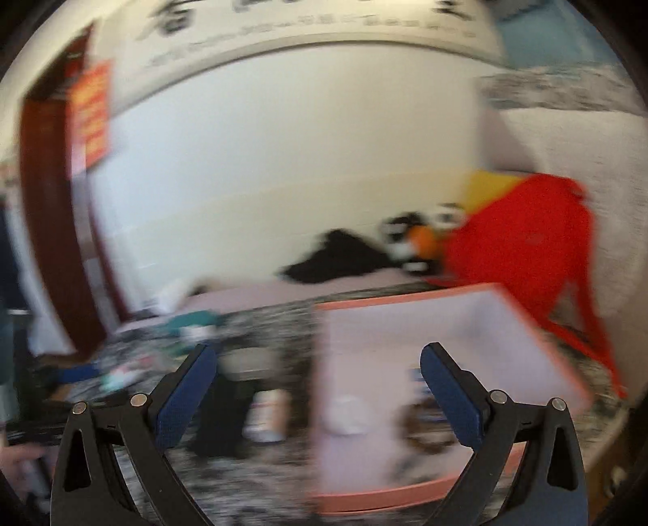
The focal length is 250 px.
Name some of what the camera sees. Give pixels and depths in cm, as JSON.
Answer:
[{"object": "pink box", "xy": [406, 323], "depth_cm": 43.8}]

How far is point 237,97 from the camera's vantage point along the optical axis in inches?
26.83

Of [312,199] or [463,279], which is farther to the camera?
[312,199]

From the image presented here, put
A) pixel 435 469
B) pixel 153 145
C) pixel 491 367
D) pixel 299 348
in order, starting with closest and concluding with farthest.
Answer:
1. pixel 435 469
2. pixel 491 367
3. pixel 299 348
4. pixel 153 145

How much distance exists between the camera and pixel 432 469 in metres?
0.24

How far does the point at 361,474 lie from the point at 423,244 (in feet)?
2.09

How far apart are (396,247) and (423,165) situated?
35.0 cm

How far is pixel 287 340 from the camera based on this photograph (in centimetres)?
57.5

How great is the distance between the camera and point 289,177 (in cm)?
82.3

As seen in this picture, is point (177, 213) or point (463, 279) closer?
point (463, 279)

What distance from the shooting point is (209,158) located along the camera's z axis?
0.77 metres

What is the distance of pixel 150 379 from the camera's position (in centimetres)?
46.4

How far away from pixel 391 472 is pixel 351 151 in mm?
890

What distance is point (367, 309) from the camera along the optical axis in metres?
0.42

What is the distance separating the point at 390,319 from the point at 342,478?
0.924ft

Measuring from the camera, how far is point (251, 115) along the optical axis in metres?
0.72

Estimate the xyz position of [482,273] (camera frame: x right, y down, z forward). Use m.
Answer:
(0.392, -0.003, 0.505)

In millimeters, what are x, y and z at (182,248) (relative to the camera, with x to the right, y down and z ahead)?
(-557, -107, 902)
